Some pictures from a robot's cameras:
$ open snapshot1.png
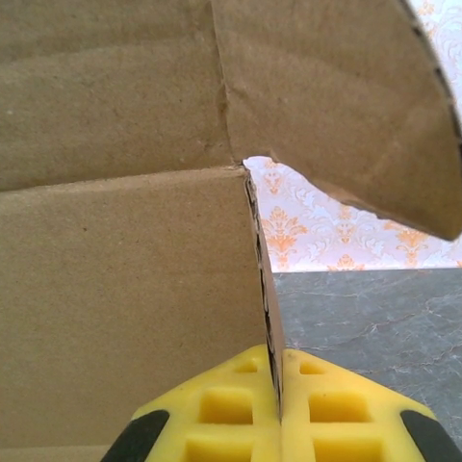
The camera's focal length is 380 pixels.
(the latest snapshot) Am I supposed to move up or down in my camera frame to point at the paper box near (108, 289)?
Up.
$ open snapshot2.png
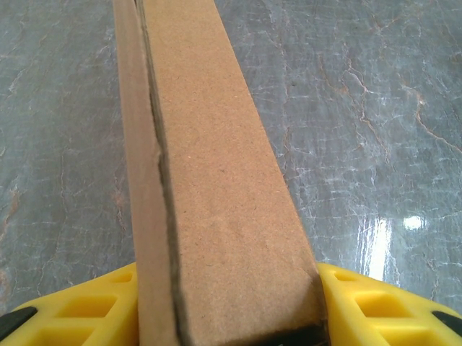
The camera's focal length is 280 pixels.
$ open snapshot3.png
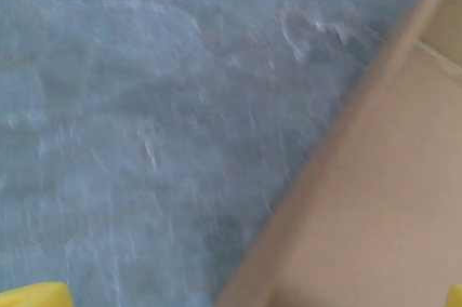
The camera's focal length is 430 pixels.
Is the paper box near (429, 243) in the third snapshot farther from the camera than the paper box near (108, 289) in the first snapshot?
Yes.
